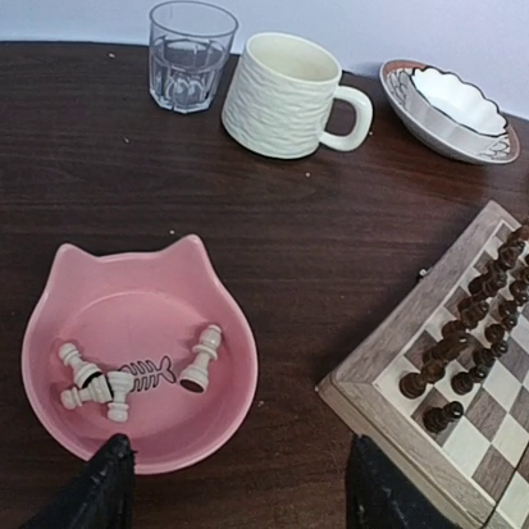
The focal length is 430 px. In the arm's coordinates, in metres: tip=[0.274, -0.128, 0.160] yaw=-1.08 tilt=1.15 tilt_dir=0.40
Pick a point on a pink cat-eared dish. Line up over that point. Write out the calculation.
Pink cat-eared dish: pixel (136, 311)
Where the gripper would land: (184, 504)
Error right in the picture ~ -0.039 m
Error up in the picture ~ 0.112 m
Picture right, in the arm's axes = (cos(yaw), sin(yaw)) = (cos(-1.08), sin(-1.08)) = (0.471, -0.882)
Picture up, in the arm's axes = (-sin(yaw), cos(yaw)) = (0.882, 0.471)
Move = error right * picture right + error up * picture up = -0.039 * (0.471, -0.882) + 0.112 * (0.882, 0.471) = (0.080, 0.087) m
New position = tip + move = (0.274, -0.128) + (0.080, 0.087) = (0.354, -0.041) m
Distance to move = sqrt(0.080**2 + 0.087**2) = 0.118 m
Already lined up (within 0.02 m)? 0.118 >= 0.02, so no
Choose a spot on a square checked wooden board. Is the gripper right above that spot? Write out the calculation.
Square checked wooden board: pixel (514, 465)
Where the gripper would land: (184, 504)
Error right in the picture ~ 0.214 m
Error up in the picture ~ 0.007 m
Picture right, in the arm's axes = (cos(yaw), sin(yaw)) = (cos(-1.08), sin(-1.08)) = (0.471, -0.882)
Picture up, in the arm's axes = (-sin(yaw), cos(yaw)) = (0.882, 0.471)
Move = error right * picture right + error up * picture up = 0.214 * (0.471, -0.882) + 0.007 * (0.882, 0.471) = (0.107, -0.185) m
New position = tip + move = (0.274, -0.128) + (0.107, -0.185) = (0.381, -0.313) m
Distance to move = sqrt(0.107**2 + (-0.185)**2) = 0.214 m
Lined up (within 0.02 m)? 0.214 >= 0.02, so no
